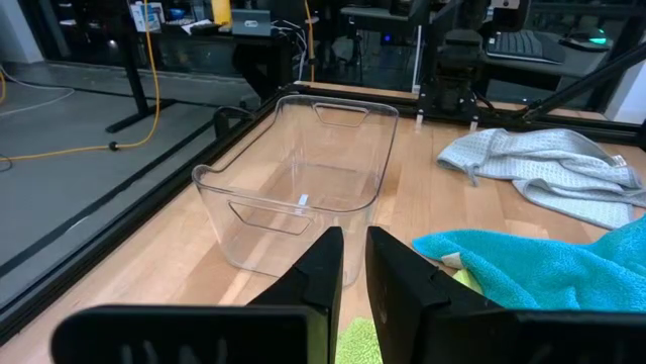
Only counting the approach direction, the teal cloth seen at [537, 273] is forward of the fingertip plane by 7 inches.
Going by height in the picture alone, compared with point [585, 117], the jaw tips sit lower.
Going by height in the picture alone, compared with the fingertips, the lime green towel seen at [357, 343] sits lower.
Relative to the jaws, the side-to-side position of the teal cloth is 8 inches right.
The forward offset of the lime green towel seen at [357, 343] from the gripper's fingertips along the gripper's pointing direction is 3 inches.
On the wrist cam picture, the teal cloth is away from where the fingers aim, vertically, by 6 inches down.
